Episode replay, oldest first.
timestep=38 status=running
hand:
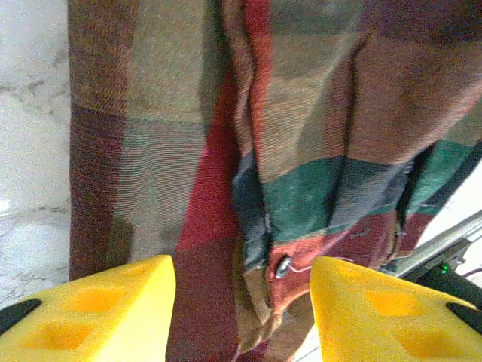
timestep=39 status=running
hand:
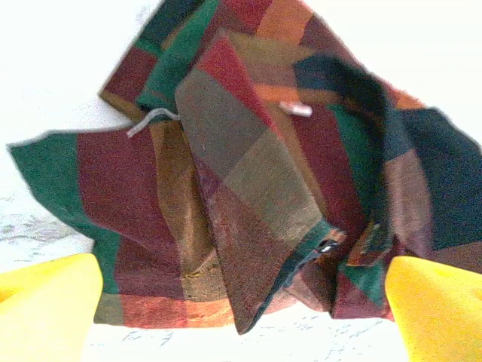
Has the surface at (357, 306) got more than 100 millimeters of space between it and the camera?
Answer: Yes.
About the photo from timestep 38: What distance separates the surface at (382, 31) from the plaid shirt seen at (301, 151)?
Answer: 50 millimeters.
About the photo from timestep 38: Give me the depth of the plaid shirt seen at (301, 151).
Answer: 115 millimeters.
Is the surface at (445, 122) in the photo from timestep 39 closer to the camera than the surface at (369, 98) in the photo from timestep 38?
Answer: No.
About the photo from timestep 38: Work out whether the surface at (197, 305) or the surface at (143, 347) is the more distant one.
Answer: The surface at (197, 305).
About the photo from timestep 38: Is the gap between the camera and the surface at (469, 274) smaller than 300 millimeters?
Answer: No.
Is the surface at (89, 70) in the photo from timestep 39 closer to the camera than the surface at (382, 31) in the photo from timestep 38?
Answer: No.
